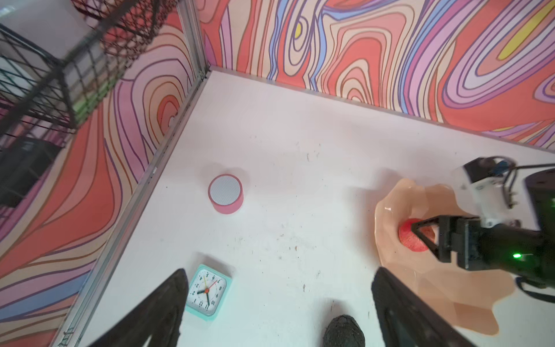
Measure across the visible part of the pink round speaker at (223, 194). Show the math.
Actual span ≈ 5.9 cm
Edge pixels: (211, 201), (241, 186)
Apparent span = √((241 - 211)² + (201 - 186)²) = 34 px
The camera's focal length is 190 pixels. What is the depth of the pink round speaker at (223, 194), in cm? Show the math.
Distance from the camera = focal length · actual span / apparent span = 190 · 5.9 / 34 = 33.0 cm
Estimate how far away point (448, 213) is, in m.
0.419
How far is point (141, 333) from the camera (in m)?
0.068
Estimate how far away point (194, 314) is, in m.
0.293
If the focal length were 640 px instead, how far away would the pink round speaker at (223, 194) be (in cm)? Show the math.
Distance from the camera = focal length · actual span / apparent span = 640 · 5.9 / 34 = 111.1 cm
